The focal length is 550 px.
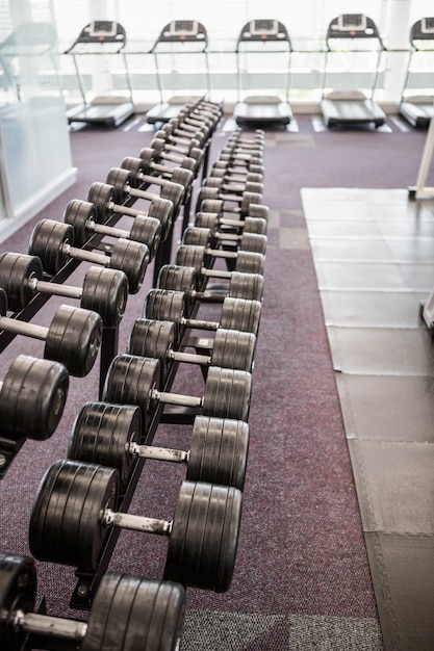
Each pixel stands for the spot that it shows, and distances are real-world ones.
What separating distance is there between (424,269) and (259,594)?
2.37 meters

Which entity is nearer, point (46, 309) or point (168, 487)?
point (168, 487)

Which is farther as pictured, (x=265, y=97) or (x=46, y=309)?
(x=265, y=97)

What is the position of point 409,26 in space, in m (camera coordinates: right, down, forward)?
(2.65, -4.12, 7.54)

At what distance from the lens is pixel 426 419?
2080 mm

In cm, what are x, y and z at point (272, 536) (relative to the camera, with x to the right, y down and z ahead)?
(16, 62, 160)

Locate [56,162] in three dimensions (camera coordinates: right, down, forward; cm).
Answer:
(-133, -135, 454)

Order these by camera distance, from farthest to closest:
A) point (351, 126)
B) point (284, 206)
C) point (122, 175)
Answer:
1. point (351, 126)
2. point (284, 206)
3. point (122, 175)

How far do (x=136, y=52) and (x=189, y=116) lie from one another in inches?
151

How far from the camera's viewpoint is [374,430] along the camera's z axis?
6.67ft

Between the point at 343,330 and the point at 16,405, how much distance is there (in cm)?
187

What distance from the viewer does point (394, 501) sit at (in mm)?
1727

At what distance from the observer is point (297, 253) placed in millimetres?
3514

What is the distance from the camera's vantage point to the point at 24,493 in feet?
5.63

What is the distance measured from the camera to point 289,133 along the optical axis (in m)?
6.70

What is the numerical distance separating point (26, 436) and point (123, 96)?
7626 mm

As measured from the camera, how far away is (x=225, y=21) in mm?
7879

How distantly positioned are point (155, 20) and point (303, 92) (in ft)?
7.83

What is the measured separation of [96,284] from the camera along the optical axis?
5.23ft

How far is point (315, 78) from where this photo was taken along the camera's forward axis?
7945mm

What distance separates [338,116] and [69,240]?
18.6ft

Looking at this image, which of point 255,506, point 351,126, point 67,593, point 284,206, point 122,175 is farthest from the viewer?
point 351,126

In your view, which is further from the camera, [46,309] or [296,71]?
[296,71]
